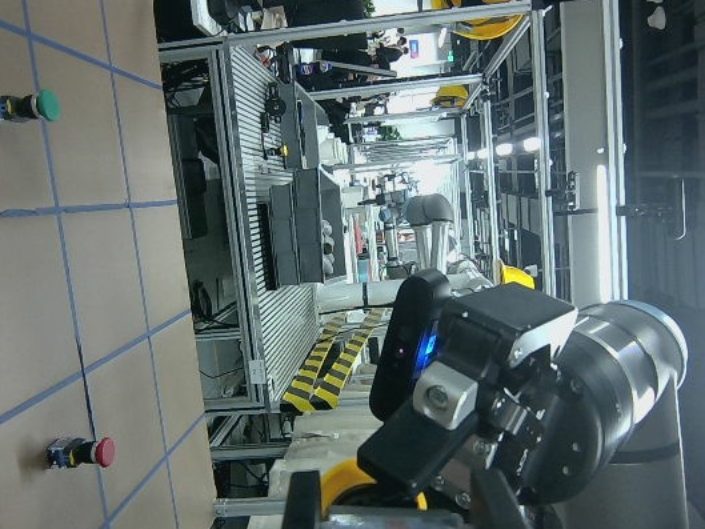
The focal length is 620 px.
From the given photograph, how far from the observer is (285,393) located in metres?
2.153

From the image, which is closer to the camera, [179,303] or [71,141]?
[71,141]

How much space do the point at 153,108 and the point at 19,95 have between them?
18.28 inches

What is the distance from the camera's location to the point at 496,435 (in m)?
0.210

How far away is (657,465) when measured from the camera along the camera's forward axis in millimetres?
370

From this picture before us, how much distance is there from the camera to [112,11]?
3.649 ft

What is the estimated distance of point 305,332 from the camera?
9.278ft

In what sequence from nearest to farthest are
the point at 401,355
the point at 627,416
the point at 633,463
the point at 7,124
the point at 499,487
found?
the point at 499,487
the point at 627,416
the point at 401,355
the point at 633,463
the point at 7,124

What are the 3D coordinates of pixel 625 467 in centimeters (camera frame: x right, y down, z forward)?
(16.4, 12.2, 36.9)

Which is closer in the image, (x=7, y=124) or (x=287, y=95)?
(x=7, y=124)

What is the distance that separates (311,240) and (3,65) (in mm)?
1414

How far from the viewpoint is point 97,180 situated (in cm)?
100.9

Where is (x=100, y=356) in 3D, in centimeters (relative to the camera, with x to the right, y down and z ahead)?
(-39.8, 14.5, 96.8)

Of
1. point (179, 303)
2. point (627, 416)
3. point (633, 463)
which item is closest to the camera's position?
point (627, 416)

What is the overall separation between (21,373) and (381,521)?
30.47 inches

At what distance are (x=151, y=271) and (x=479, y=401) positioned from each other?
107.5cm

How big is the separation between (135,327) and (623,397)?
0.959m

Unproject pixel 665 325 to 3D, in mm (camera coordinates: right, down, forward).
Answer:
(198, 39, 391)

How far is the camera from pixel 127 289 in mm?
1078

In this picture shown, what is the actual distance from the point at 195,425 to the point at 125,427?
327mm

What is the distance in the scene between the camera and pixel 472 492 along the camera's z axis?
0.477 ft

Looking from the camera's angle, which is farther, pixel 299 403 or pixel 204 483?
pixel 299 403

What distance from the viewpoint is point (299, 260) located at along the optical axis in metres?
2.164
